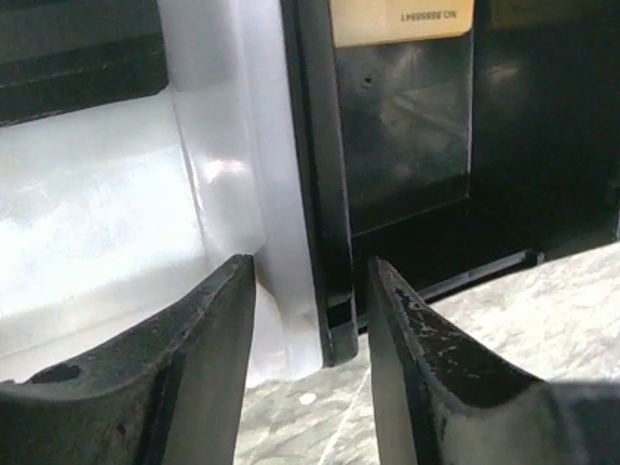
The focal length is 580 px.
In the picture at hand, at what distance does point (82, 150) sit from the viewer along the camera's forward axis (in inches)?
7.23

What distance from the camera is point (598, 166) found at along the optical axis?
191 millimetres

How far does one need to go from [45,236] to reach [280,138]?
0.349ft

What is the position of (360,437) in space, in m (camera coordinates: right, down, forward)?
(0.026, 0.105, 0.304)

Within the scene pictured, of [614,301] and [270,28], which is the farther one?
[614,301]

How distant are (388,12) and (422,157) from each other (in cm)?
6.4

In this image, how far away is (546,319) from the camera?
333 millimetres

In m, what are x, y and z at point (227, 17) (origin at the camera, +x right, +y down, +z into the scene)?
(-0.016, -0.043, 0.113)

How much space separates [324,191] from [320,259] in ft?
0.057

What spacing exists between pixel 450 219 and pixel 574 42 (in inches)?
3.39

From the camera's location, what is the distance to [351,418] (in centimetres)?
29.4

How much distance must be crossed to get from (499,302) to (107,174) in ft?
0.694

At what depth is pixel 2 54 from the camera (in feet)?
0.520

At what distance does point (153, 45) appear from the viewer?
17.4 centimetres

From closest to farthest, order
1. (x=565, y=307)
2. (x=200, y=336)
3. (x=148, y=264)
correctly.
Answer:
(x=200, y=336), (x=148, y=264), (x=565, y=307)

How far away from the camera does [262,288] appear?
0.475 feet

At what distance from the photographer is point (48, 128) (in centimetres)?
17.7

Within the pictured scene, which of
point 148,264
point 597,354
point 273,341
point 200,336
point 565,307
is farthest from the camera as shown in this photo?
point 597,354

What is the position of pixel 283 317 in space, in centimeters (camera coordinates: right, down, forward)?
(-0.6, 2.1, 14.3)

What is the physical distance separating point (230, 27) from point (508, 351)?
0.274m

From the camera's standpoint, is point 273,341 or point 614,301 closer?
point 273,341

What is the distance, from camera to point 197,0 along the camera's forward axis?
130 mm
